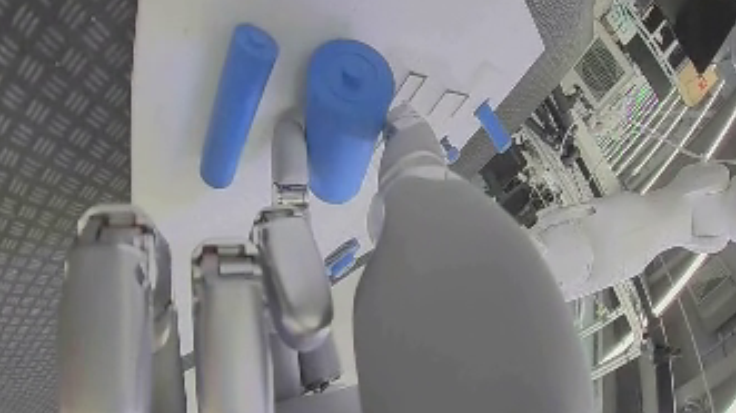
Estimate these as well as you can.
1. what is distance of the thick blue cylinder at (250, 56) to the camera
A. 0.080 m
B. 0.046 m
A.
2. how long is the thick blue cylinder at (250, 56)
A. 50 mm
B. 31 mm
A.
